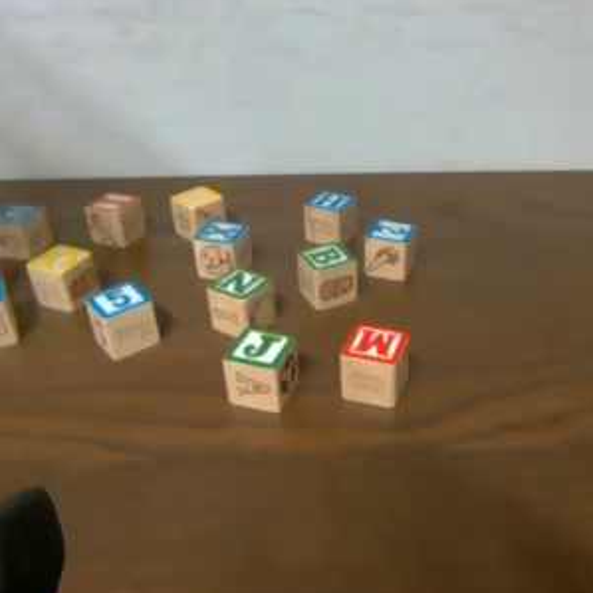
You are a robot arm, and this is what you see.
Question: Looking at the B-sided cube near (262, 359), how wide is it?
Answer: Just about 1.6 inches.

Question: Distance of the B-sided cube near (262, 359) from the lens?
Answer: It's 12.9 inches away.

